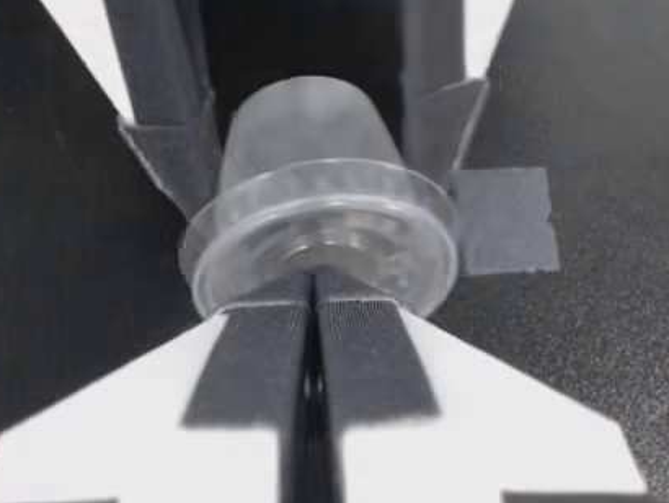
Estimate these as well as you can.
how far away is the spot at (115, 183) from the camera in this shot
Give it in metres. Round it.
0.19 metres
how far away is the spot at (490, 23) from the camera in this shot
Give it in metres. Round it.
0.14 metres
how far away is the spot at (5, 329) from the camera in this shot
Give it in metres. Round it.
0.18 metres
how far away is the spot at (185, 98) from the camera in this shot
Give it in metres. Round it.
0.15 metres
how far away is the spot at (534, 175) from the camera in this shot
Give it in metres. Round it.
0.20 metres
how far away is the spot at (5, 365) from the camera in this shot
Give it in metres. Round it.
0.18 metres
